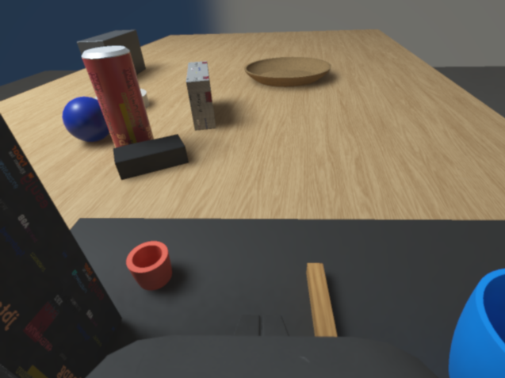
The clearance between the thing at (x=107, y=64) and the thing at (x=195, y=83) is 2.7 inches.
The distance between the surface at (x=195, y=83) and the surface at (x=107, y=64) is 5.0 inches.
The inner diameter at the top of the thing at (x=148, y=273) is 0.9 inches.
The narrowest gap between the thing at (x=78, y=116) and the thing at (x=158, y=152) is 2.9 inches.
